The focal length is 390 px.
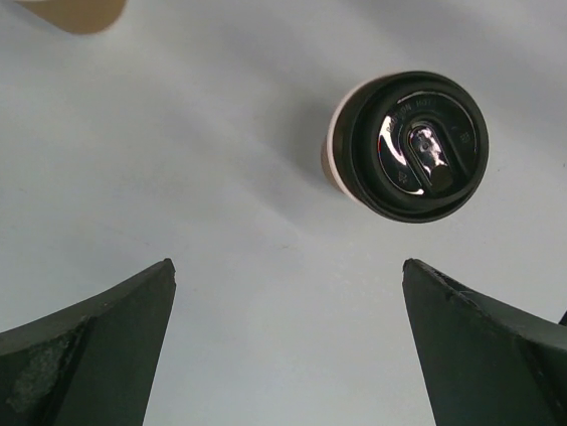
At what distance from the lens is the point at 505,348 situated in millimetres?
77

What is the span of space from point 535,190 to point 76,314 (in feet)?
1.230

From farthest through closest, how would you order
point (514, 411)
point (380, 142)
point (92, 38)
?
1. point (92, 38)
2. point (380, 142)
3. point (514, 411)

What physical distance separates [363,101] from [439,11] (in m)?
0.174

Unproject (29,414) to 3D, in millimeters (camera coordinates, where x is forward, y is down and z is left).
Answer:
(68, 35, 44)

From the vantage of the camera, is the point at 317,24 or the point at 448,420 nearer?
the point at 448,420

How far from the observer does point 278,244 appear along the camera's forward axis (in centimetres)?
32.4

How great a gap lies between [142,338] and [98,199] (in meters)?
0.221

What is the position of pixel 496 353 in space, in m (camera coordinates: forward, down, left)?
(0.081, 0.030, -0.045)

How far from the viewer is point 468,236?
34.0 cm

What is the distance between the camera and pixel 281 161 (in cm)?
32.2

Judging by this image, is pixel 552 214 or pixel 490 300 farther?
pixel 552 214

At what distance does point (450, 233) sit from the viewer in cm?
33.8

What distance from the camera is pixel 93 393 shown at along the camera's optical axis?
0.089 meters

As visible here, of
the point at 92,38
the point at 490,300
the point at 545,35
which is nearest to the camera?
the point at 490,300

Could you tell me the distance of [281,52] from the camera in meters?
0.318

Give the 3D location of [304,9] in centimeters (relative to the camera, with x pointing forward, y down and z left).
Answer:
(31.9, -16.4, -1.7)

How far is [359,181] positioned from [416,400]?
0.229 m

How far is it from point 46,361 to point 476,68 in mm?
369

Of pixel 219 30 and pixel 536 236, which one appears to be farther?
pixel 536 236

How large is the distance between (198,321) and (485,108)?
0.996 feet

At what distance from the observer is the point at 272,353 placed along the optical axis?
327 mm

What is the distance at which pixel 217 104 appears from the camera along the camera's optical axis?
12.38 inches
